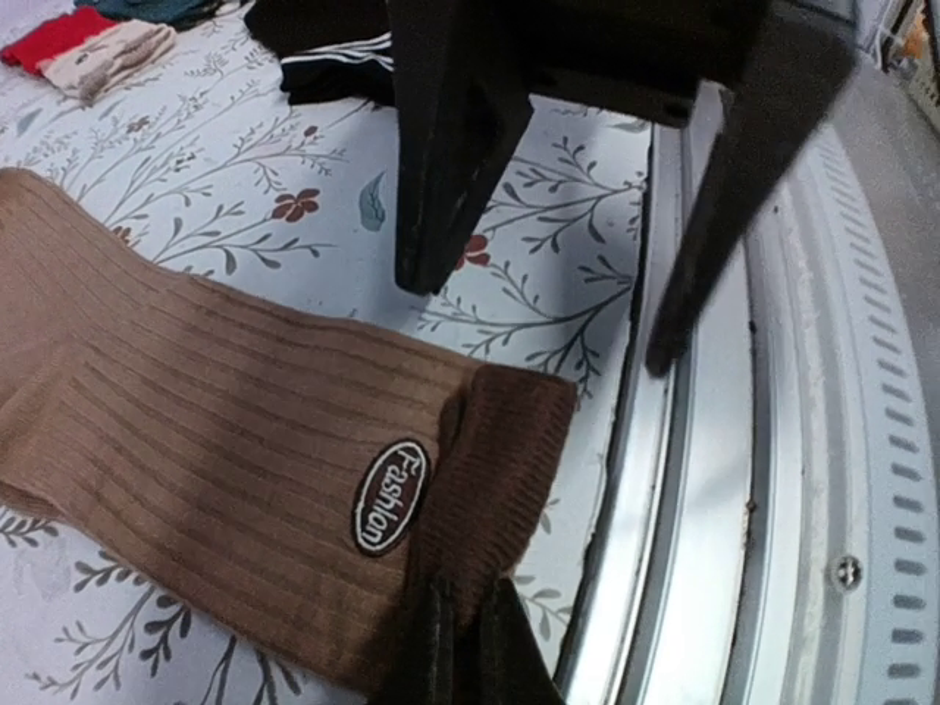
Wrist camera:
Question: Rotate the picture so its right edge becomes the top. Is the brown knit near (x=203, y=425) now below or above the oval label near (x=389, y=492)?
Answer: below

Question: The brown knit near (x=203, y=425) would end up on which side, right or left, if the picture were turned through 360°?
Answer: left

